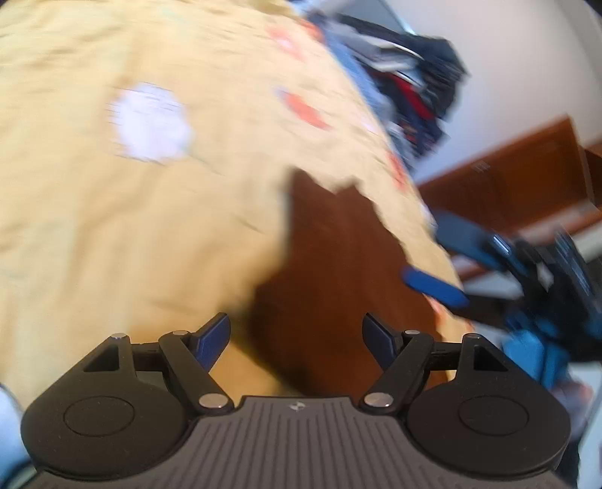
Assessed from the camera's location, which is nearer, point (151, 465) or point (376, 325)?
point (151, 465)

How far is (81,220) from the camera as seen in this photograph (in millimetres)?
111

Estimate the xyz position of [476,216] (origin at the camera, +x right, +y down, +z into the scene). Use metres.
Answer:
(1.706, -0.328, 2.284)

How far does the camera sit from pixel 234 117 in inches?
9.22

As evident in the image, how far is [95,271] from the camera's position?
11.1cm

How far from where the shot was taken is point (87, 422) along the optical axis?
4.1 centimetres

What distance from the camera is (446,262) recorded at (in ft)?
2.49

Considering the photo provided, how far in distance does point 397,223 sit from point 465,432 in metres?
0.48

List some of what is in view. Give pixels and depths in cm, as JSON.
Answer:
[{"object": "wooden door", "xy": [519, 173], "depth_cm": 188.6}, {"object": "quilt", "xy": [132, 211], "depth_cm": 13.6}]

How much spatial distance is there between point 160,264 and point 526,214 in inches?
117.88

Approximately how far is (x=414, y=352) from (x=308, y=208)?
20.1 cm

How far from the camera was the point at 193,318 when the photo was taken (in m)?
0.15

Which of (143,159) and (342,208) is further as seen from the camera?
(342,208)

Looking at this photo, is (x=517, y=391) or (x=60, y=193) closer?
(x=517, y=391)

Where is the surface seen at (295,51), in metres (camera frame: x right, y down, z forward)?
(-0.003, -0.370, 0.430)

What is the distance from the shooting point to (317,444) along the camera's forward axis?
0.05 m

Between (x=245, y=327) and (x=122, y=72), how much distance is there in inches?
8.10

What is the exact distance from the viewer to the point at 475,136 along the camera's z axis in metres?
1.93
